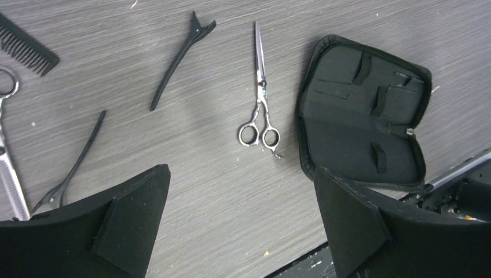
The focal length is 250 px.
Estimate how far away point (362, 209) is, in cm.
8.9
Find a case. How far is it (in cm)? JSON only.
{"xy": [363, 95], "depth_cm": 34.9}
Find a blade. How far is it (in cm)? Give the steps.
Location: (260, 56)
Endpoints: (256, 21), (261, 81)
Span in the image = √((261 − 256)² + (81 − 21)²) = 60 px
Actual span ≈ 6.8 cm
Distance = focal length × actual span / span in the image = 250 × 6.8 / 60 = 28.3 cm
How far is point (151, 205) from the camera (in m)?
0.121
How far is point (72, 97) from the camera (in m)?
0.243
